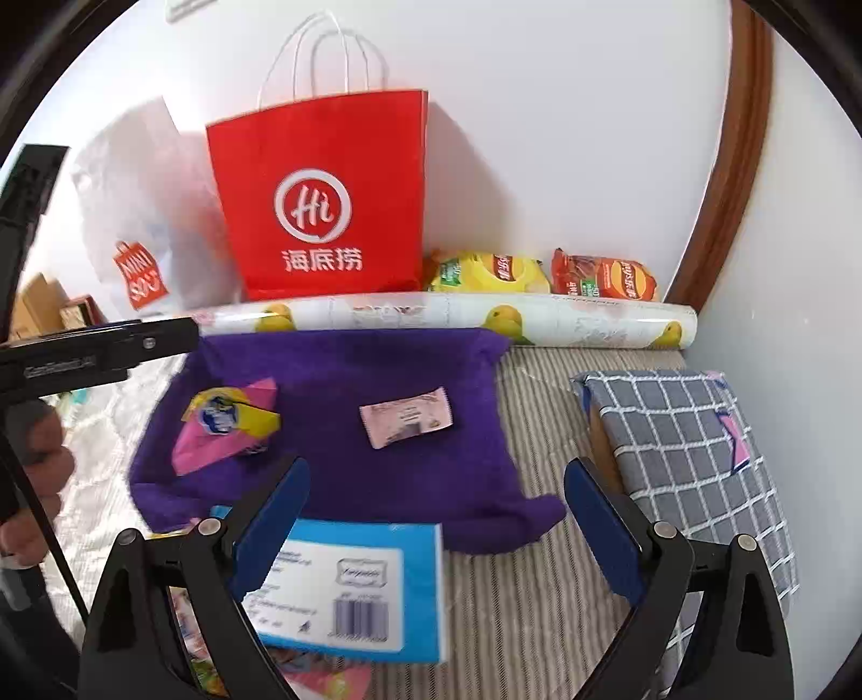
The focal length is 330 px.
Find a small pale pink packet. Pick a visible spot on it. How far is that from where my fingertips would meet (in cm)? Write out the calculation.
Where the fingertips would meet: at (440, 458), depth ≈ 12.9 cm
Small pale pink packet: at (390, 421), depth ≈ 28.2 cm
Ahead = object depth - fingertip depth = 28.2 - 12.9 = 15.3 cm
Right of the fingertips ≈ -4.2 cm
Down from the fingertips ≈ 1.1 cm
Total distance = sqrt(ahead^2 + right^2 + down^2) = sqrt(15.3^2 + (-4.2)^2 + 1.1^2) = 15.9 cm
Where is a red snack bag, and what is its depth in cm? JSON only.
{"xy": [576, 275], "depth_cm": 42.3}
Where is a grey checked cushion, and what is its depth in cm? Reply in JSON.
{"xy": [668, 438], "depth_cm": 26.0}
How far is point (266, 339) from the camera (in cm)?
33.1
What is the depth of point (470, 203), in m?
0.41
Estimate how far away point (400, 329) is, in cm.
34.2
